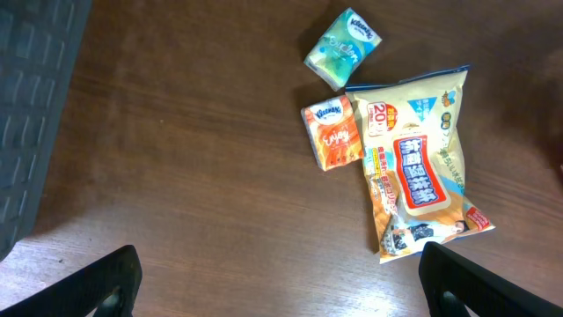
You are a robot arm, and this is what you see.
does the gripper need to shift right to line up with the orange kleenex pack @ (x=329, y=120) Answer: yes
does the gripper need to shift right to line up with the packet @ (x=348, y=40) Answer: yes
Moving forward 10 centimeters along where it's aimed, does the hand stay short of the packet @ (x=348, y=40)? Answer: yes
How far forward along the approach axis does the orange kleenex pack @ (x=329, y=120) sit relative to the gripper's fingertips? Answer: 23.5 centimeters or so.
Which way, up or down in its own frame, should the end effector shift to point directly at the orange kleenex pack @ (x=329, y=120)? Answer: Move down.
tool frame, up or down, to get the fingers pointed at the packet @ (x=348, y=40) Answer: You'd move up.
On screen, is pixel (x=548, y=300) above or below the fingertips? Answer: In the photo, pixel (x=548, y=300) is below the fingertips.
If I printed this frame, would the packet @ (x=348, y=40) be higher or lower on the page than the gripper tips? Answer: The packet @ (x=348, y=40) is higher in the frame.
